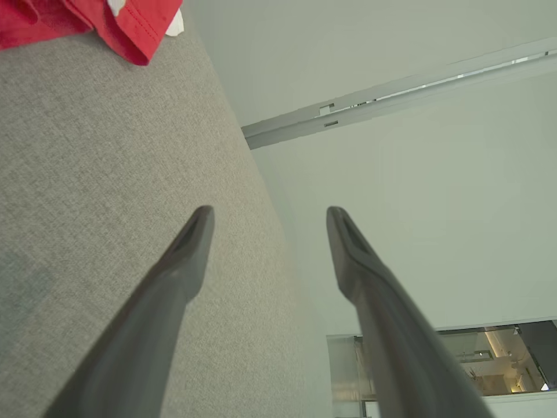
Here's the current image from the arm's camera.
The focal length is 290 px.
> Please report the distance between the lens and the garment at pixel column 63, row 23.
0.143 m
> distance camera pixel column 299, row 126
0.730 m
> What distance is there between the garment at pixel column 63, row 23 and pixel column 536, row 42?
0.792 m
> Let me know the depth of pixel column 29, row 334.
0.117 m
